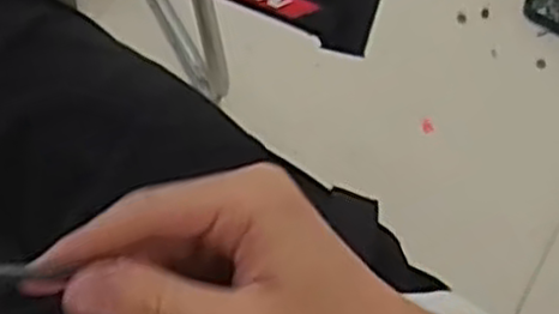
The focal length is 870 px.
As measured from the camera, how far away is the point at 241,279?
0.303 meters

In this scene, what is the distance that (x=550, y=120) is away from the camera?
1.283 m

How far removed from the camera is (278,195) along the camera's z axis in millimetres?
301

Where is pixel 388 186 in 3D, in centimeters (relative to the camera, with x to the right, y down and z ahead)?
(15.4, 4.1, 125.3)

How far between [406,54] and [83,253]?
3.573 feet

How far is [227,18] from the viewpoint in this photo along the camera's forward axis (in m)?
1.251

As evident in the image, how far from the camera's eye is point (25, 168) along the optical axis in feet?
1.649

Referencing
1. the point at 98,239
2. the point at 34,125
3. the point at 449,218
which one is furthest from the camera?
the point at 449,218

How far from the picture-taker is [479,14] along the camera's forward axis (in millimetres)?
1384

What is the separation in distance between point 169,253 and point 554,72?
1134 mm

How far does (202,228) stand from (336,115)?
1011 mm

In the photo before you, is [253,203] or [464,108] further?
[464,108]

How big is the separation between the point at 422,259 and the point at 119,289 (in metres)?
0.960

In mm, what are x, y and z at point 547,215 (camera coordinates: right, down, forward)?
(360, 77, 1190)

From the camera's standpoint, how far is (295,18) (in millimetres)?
884

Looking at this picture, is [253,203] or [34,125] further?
[34,125]

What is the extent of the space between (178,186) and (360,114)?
3.318ft

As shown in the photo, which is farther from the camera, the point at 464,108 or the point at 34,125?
the point at 464,108

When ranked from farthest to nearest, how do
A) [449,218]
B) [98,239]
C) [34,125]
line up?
[449,218], [34,125], [98,239]

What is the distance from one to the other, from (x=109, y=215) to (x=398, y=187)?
38.50 inches

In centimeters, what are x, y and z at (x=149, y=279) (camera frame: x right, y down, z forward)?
(-4.2, 4.0, 28.6)

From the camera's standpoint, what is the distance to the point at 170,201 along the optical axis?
0.987 ft

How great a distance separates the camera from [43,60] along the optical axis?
50.3 cm
